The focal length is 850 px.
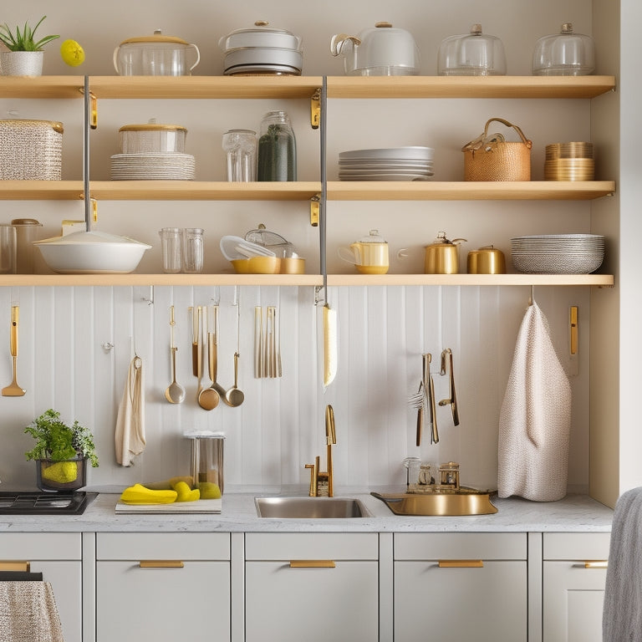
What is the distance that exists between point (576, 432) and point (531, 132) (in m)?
1.11

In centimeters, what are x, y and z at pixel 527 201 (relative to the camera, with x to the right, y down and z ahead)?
(76, -44, 309)

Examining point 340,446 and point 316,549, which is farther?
point 340,446

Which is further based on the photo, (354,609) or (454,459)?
(454,459)

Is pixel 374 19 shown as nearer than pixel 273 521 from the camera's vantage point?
No

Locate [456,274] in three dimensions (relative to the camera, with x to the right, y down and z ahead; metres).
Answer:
(0.46, -0.16, 2.86)

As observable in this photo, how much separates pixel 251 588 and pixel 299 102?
168 cm

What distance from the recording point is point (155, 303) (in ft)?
10.0

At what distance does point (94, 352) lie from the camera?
3.04m

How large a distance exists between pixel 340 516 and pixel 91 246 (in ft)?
4.08

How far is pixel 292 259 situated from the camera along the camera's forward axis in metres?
2.86

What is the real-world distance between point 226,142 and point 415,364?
1.04 meters

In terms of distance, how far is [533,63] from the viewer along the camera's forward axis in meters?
2.91

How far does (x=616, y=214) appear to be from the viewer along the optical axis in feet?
9.23

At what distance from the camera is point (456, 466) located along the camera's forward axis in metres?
2.99

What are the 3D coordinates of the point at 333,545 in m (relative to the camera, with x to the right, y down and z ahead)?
(0.04, 0.68, 2.57)

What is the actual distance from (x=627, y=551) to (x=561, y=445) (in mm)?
698

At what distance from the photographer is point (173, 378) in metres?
3.04

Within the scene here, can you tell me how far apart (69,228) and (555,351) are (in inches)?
70.0

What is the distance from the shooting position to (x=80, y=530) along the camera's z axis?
101 inches

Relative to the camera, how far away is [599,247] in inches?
112
